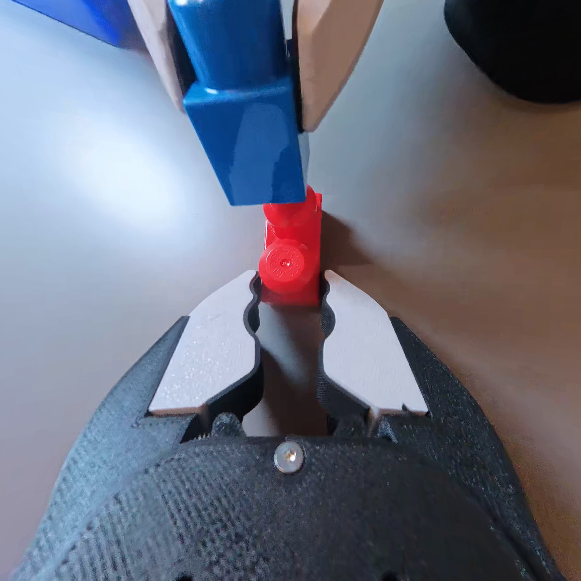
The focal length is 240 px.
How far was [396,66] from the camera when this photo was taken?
0.549 ft

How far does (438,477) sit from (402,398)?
20 millimetres

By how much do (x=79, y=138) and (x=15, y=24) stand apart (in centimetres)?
16.8

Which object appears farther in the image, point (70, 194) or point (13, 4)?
point (13, 4)

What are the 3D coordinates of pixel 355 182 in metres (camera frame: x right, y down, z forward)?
(0.042, -0.069, 0.157)

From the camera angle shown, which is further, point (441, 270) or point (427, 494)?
point (441, 270)

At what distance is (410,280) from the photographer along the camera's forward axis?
0.141 metres

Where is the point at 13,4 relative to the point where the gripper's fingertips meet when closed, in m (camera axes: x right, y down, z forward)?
(-0.275, -0.276, 0.098)

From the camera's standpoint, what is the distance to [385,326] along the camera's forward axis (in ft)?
0.293

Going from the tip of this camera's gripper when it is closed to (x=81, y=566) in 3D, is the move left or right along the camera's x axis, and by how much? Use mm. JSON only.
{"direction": "left", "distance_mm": 32}

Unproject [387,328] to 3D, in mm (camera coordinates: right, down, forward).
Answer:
(35, 14, 89)

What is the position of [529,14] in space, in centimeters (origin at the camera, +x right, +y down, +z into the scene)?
(13.6, -15.7, 13.9)

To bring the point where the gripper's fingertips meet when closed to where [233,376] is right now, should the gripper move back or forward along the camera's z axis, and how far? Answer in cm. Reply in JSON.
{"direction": "back", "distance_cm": 7.4}

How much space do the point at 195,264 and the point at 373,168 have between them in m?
0.132

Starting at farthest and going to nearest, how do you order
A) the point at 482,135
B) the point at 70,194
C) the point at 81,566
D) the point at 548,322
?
the point at 70,194 > the point at 482,135 > the point at 548,322 > the point at 81,566

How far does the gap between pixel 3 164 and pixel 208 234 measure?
20.1 centimetres

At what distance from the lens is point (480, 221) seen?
0.141 meters

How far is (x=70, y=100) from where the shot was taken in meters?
0.207

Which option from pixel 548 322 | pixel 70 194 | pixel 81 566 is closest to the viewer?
pixel 81 566

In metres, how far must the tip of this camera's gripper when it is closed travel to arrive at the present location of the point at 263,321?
0.032

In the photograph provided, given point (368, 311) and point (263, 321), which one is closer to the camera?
point (368, 311)

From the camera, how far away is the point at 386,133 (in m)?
0.160

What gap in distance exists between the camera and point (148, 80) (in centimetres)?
19.8

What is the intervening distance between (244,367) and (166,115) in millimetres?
212

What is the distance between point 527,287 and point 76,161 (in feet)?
1.050

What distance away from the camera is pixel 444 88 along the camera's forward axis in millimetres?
159

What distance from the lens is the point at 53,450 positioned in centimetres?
15.3
